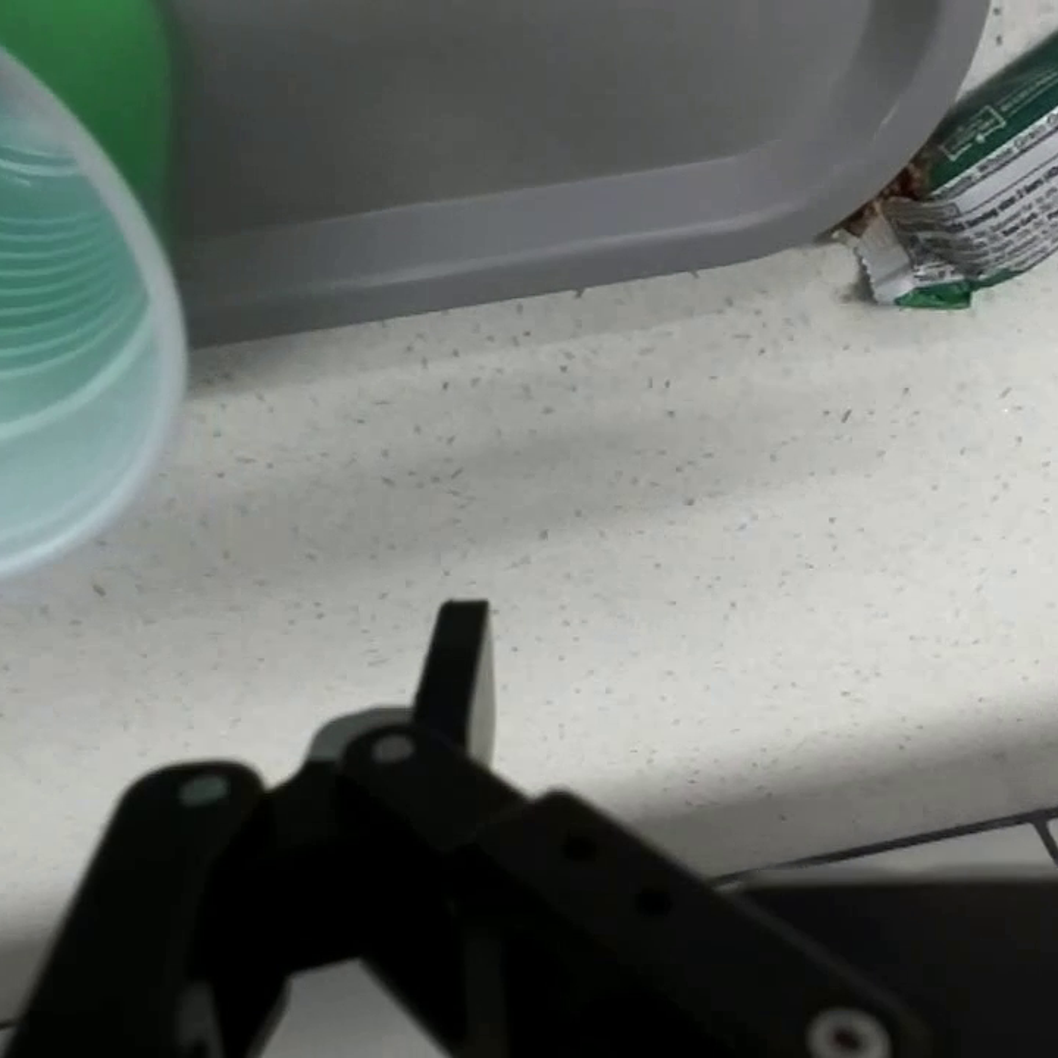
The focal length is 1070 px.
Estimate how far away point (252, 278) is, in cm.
25.0
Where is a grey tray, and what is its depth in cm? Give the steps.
Position in the image: (456, 152)
Edge pixels: (181, 172), (894, 172)
Apparent size = 894 − 181 = 713 px
True size ≈ 16.3 cm
Distance = focal length × true size ÷ apparent size = 1070 × 16.3 ÷ 713 = 24.5 cm
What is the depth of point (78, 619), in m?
0.325
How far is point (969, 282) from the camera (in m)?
0.272
